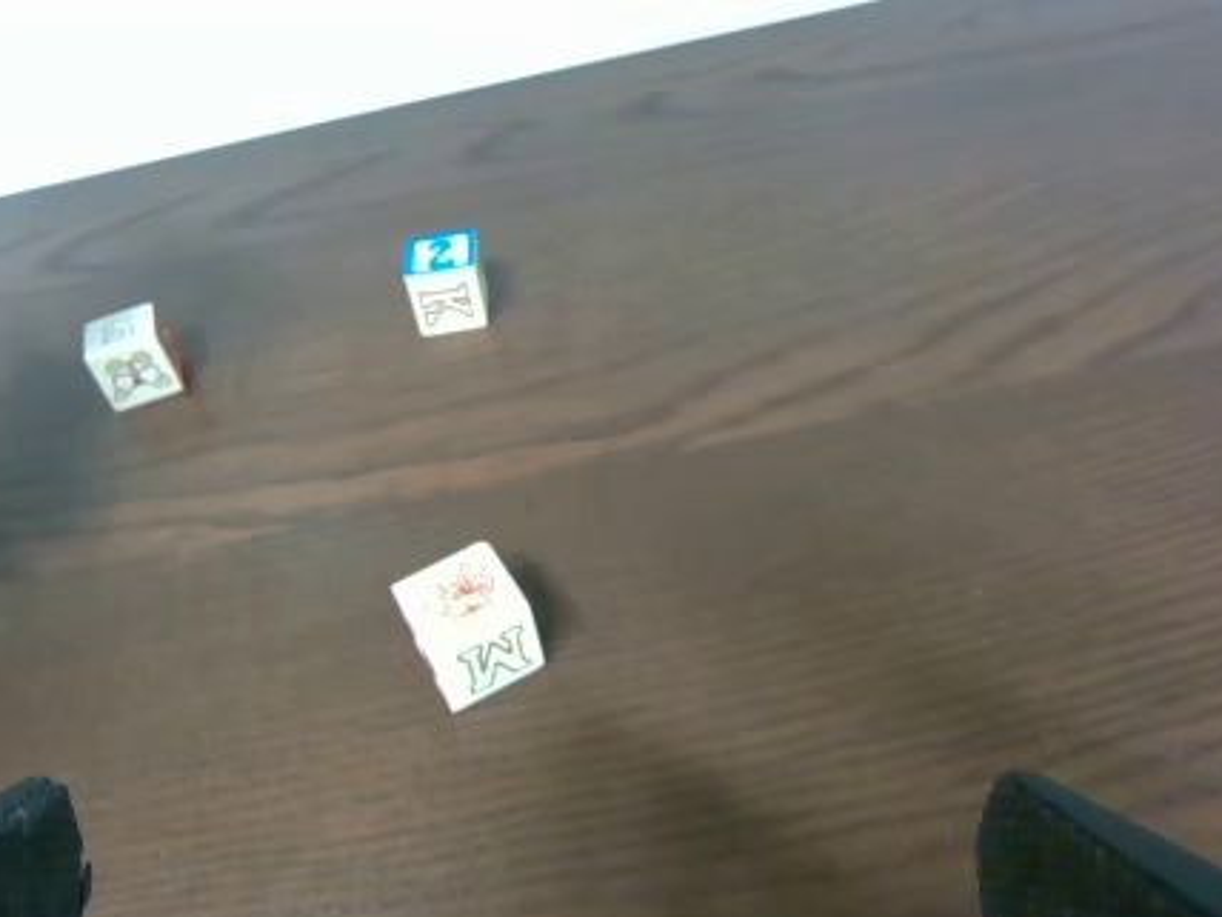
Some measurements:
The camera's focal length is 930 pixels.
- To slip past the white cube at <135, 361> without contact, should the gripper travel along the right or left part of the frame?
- right
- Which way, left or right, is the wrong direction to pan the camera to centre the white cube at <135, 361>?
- right
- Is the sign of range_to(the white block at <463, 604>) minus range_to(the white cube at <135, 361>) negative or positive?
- negative
